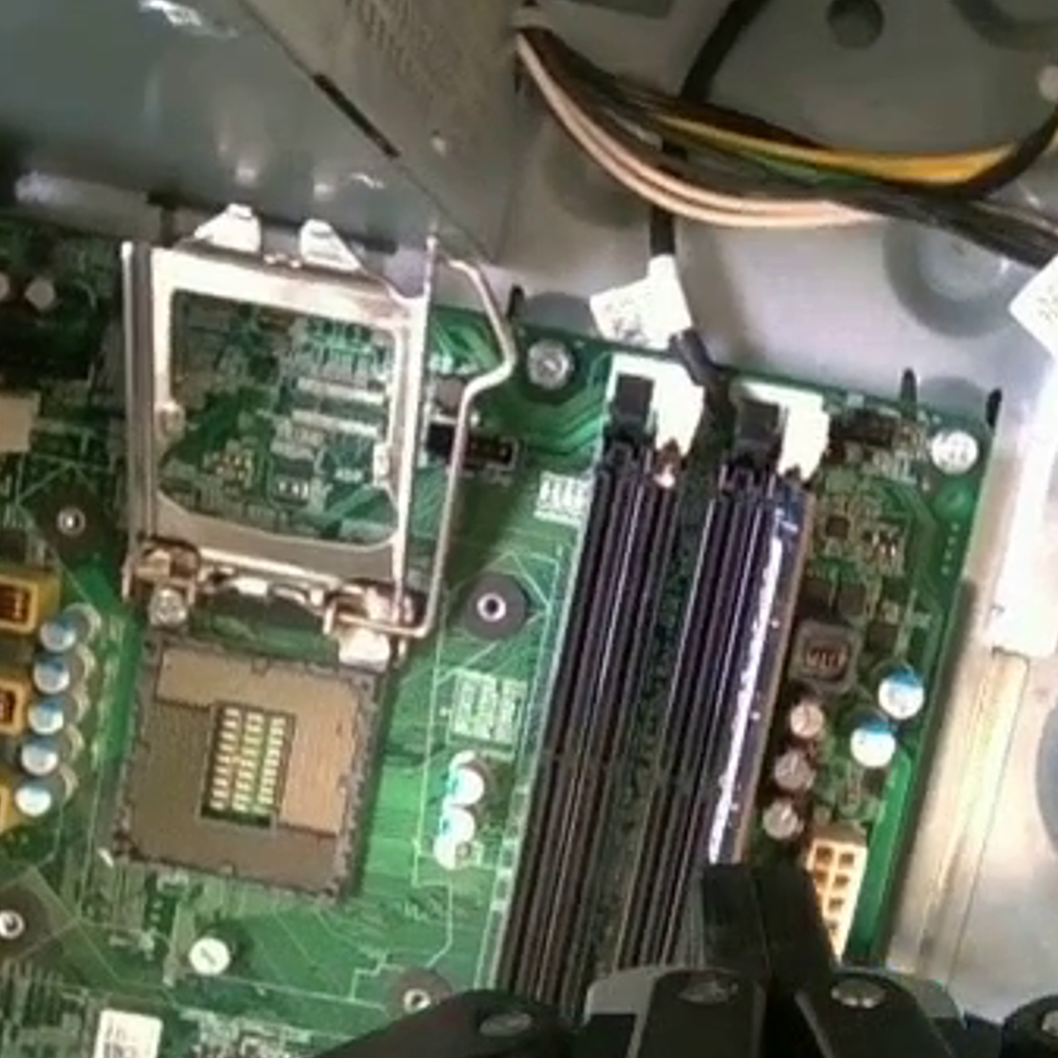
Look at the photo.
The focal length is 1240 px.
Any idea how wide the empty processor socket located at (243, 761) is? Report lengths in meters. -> 0.042 m
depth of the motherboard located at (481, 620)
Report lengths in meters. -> I'd say 0.220 m.
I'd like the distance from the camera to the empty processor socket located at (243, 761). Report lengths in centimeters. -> Roughly 22.2 cm.
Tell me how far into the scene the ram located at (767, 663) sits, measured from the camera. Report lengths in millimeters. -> The depth is 212 mm.
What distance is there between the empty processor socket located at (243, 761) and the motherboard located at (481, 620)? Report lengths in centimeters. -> It comes to 5.0 cm.
